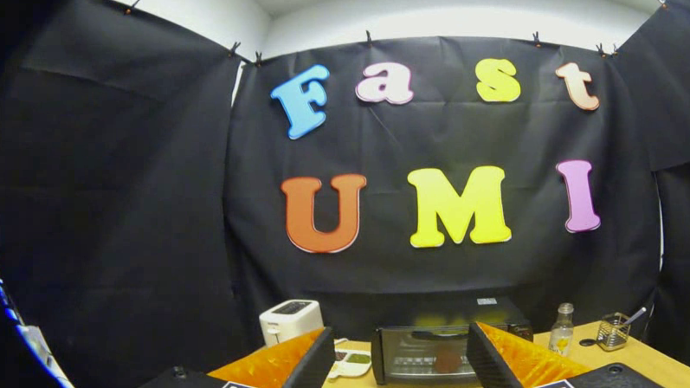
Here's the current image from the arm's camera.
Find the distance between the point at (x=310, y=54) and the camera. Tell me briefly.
The point at (x=310, y=54) sits about 1143 millimeters away.

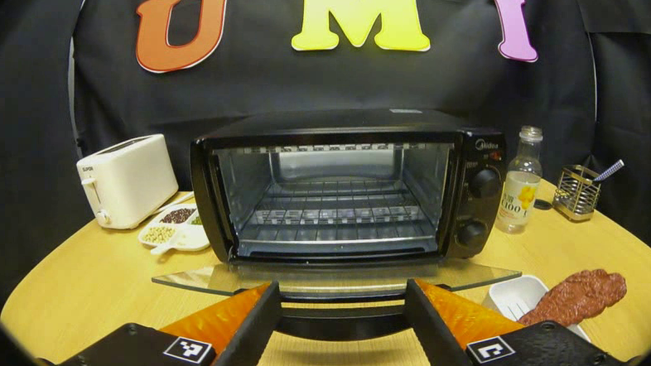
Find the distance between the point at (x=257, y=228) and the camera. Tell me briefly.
The point at (x=257, y=228) sits about 329 millimeters away.

